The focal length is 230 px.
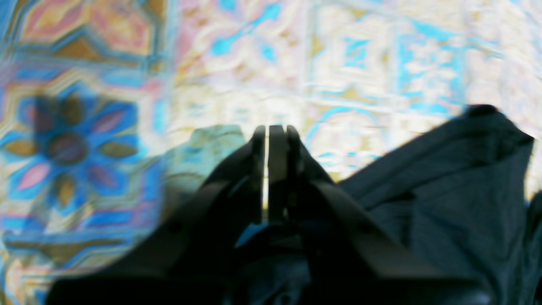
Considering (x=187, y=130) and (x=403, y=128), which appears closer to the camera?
(x=187, y=130)

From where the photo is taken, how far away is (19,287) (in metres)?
0.111

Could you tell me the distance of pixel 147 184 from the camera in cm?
13.3

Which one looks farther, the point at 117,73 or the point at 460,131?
the point at 460,131

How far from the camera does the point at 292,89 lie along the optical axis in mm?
168

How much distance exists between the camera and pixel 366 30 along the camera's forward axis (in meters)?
0.193

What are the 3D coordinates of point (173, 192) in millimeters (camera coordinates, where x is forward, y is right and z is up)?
(138, -61, -22)

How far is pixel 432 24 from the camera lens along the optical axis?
22.1 cm

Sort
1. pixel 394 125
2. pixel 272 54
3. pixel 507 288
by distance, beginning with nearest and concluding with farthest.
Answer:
pixel 272 54 < pixel 394 125 < pixel 507 288

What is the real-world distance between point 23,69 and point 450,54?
33.1cm

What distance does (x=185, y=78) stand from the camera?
0.142 m

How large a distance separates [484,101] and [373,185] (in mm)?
176

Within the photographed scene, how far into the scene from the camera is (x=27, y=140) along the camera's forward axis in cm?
11.5

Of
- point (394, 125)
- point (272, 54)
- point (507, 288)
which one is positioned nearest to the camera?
point (272, 54)

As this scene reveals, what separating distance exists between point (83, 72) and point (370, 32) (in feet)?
0.676

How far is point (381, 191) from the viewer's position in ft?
0.635

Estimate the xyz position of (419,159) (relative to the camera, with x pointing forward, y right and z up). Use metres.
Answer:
(0.211, 0.132, -0.004)

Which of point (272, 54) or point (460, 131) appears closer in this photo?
point (272, 54)

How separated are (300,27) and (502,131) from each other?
254 mm

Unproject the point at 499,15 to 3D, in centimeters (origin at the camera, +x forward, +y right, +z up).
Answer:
(26.2, 26.1, 16.3)

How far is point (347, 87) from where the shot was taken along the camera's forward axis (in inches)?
7.26

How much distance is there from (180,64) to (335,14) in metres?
0.127

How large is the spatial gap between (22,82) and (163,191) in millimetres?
88
